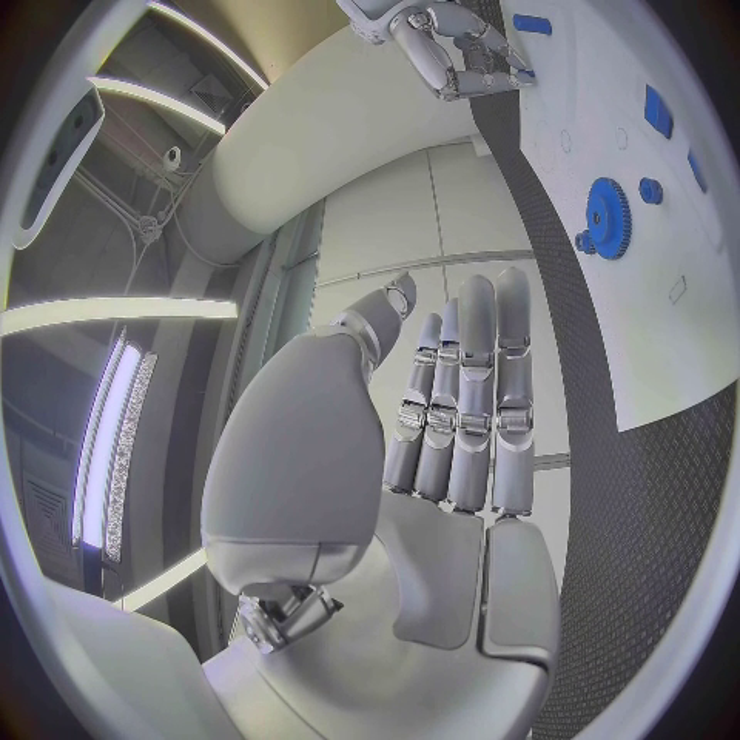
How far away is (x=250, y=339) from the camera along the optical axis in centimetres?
172.7

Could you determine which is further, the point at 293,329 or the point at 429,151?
the point at 293,329

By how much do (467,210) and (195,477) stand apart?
2448 mm

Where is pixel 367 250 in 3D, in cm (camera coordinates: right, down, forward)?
(-4.2, -67.6, 137.5)

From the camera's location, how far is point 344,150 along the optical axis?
1.035 meters

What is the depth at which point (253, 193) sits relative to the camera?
3.978 feet

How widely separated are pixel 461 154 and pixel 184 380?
2.549m

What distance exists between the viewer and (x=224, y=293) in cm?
185.4

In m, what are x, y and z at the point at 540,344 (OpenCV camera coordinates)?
(0.828, -0.108, 0.851)

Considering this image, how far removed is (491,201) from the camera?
3.501 feet

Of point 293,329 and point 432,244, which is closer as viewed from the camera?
point 432,244

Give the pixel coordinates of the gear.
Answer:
(608, 216)

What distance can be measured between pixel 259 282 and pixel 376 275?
138.9 centimetres

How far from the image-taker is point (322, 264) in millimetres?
1527

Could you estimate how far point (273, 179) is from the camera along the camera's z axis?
1.151 meters

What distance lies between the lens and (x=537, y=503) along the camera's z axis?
0.706 meters

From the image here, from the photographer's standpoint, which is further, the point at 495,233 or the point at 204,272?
the point at 204,272

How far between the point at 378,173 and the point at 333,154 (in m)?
0.597
